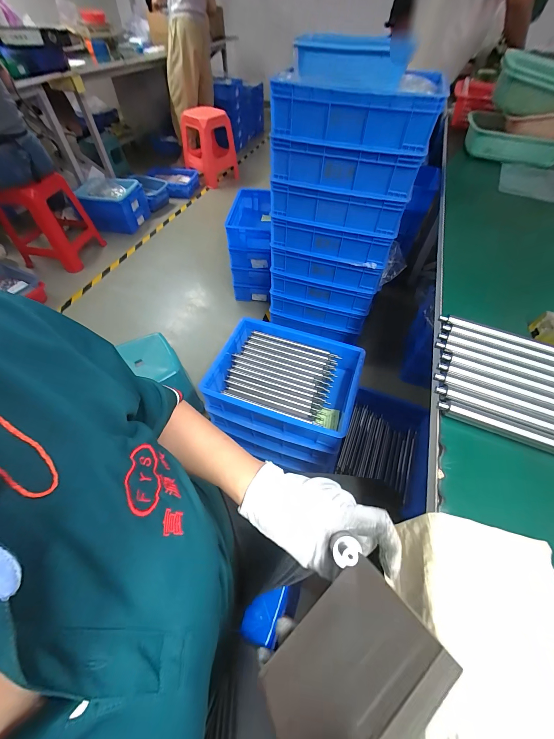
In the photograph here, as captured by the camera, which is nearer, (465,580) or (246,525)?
(465,580)

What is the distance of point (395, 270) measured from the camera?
4.374ft

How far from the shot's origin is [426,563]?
26.4 centimetres

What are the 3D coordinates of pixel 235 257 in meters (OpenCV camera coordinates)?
(-0.201, -0.537, 1.365)

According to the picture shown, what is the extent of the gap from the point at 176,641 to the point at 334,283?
1001 mm

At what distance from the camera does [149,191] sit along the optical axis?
2123 mm

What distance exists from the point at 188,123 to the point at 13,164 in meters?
1.385

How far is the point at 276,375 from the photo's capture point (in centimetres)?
82.4

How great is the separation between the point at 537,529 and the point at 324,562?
0.238 m

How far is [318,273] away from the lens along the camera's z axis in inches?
39.84

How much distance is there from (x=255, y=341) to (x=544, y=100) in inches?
39.94

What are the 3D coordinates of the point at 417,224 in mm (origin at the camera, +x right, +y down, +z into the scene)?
(676, -697, 1365)

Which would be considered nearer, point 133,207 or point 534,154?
point 534,154

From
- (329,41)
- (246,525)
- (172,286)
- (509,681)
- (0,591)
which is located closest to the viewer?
(0,591)

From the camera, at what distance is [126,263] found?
70.09 inches

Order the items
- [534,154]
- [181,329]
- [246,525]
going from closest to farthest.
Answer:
[246,525] < [534,154] < [181,329]

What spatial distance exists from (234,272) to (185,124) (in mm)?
1662

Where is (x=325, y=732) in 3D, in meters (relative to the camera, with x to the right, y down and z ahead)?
(0.024, 0.181, 0.142)

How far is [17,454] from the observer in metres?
0.153

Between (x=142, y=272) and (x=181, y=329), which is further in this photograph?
(x=142, y=272)

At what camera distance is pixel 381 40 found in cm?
56.1

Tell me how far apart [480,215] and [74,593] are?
1.314m

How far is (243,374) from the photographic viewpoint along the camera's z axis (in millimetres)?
823
